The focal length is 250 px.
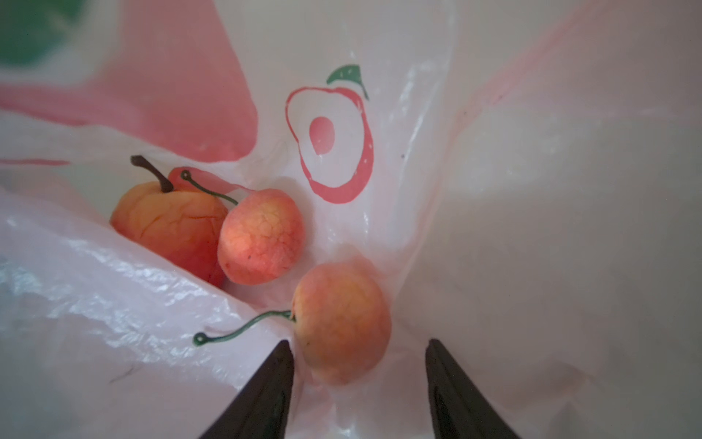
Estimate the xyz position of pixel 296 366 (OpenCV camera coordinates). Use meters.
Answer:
(-0.026, 0.061, 0.105)

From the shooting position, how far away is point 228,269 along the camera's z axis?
13.5cm

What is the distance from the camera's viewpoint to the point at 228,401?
0.12m

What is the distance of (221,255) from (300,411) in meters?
0.08

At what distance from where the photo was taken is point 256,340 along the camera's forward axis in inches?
4.74

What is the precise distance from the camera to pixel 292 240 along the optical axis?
0.15 metres

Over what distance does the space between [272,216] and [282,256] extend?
23mm

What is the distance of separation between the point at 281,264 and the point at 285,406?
70mm

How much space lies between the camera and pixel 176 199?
0.505 feet

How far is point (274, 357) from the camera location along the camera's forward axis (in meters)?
0.08

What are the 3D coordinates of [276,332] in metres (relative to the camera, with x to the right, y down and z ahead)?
(-0.038, 0.052, 0.115)

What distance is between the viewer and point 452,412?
2.66 inches

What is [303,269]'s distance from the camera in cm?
15.8

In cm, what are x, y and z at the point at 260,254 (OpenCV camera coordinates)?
(-5.5, 2.2, 13.8)

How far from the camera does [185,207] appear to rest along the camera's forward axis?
15.3 cm
